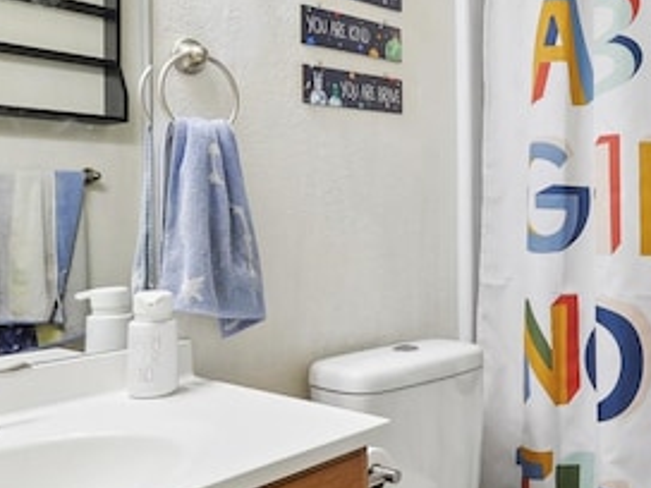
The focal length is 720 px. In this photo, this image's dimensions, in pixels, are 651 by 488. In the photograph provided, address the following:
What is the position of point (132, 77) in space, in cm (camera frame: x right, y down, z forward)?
(-30, -28, 125)

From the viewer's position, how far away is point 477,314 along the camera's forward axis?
5.96 feet

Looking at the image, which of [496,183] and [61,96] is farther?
[496,183]

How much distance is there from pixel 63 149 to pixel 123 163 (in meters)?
0.09

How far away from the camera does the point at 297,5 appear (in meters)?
1.44

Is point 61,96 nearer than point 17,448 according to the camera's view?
No

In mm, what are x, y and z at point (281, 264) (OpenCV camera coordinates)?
(-75, 36, 1453)

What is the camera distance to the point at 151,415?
1097 mm

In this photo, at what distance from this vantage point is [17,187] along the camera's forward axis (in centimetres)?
116

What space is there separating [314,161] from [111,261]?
0.44 m

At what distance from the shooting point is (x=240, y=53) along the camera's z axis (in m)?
1.36

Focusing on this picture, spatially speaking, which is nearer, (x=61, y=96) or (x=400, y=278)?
(x=61, y=96)

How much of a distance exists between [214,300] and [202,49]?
0.44 metres

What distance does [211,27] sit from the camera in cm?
132

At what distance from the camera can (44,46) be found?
46.2 inches

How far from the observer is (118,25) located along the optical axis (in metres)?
1.23

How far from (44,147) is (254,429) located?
0.54 m

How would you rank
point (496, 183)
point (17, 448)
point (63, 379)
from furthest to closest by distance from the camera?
point (496, 183), point (63, 379), point (17, 448)

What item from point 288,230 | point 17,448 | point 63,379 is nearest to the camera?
point 17,448

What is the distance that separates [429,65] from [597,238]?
581 mm

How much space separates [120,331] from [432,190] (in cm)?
81

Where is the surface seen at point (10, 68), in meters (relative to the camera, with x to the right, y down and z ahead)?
(-0.45, -0.26, 1.14)

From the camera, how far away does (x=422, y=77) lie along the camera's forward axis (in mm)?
1708
